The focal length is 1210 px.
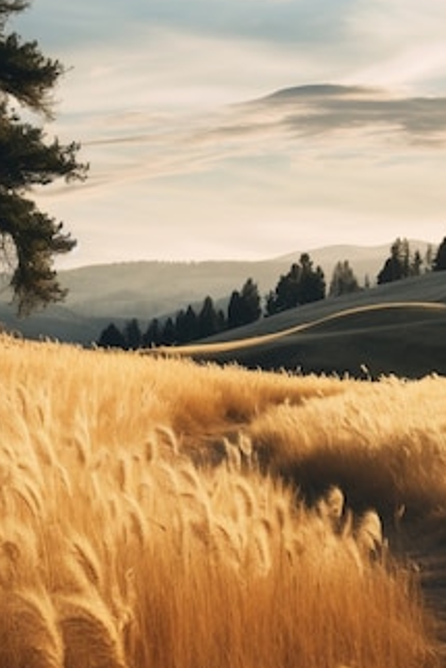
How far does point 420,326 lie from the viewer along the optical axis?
63320 millimetres

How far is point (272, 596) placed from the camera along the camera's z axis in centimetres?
465

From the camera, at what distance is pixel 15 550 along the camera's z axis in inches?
163

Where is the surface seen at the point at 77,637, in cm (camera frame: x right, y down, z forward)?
(-42, 87, 351)

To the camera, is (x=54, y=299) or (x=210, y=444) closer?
(x=210, y=444)

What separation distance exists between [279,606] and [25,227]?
95.0ft

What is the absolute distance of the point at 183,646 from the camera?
3947 mm

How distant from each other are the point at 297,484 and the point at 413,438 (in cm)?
122

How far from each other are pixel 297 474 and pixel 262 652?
7.85 meters

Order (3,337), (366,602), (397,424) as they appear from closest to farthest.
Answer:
(366,602) < (397,424) < (3,337)

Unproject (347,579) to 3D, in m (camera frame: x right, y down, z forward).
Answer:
(0.52, 1.03, 5.10)

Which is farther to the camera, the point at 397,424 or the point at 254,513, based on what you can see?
the point at 397,424

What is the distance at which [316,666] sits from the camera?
4174 millimetres

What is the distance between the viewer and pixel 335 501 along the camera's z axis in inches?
241

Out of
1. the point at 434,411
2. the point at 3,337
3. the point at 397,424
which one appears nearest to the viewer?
the point at 397,424

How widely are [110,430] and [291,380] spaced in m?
12.8

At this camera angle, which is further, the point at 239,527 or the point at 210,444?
the point at 210,444

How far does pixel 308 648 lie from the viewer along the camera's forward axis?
4284mm

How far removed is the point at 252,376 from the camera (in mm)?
22989

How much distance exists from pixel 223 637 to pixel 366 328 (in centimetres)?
6373

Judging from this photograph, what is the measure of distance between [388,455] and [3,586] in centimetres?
776

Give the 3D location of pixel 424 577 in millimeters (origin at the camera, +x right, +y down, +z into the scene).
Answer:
(1294, 1567, 7793)

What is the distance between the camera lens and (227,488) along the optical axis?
20.1ft
